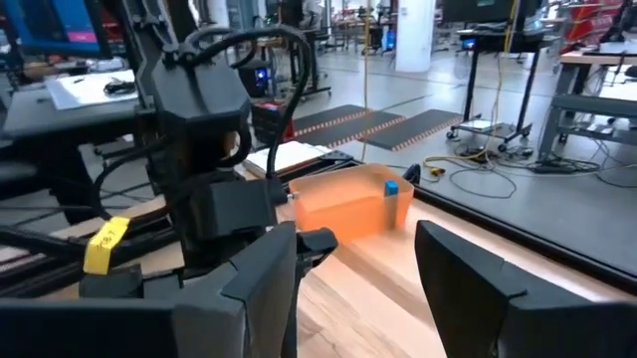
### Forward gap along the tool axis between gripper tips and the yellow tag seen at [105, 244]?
about 7.0cm

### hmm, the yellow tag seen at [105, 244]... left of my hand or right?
left

